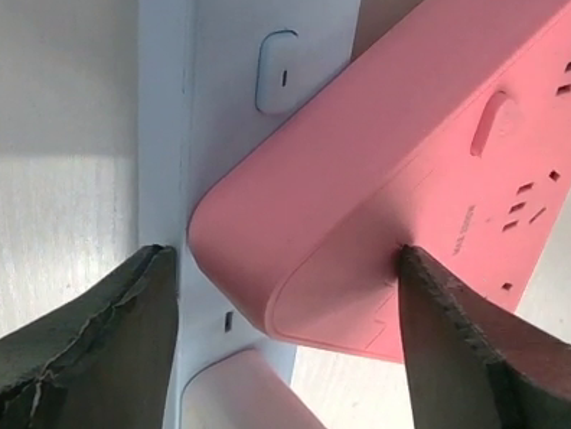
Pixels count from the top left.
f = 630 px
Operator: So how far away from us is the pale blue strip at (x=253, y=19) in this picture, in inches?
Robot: 4.7 inches.
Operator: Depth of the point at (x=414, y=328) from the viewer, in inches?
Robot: 5.0 inches.
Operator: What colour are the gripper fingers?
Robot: The gripper fingers are black.
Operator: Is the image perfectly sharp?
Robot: No, the image looks somewhat soft and blurry.
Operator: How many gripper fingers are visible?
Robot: Two.
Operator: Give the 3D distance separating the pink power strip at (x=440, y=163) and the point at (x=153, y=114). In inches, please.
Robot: 2.5 inches.
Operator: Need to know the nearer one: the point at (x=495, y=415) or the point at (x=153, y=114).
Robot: The point at (x=495, y=415).
